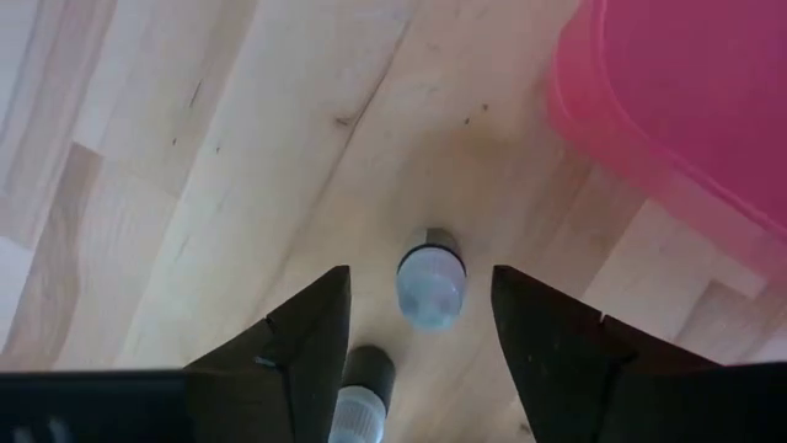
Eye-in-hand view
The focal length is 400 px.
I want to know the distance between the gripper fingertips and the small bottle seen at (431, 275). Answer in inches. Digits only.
0.7
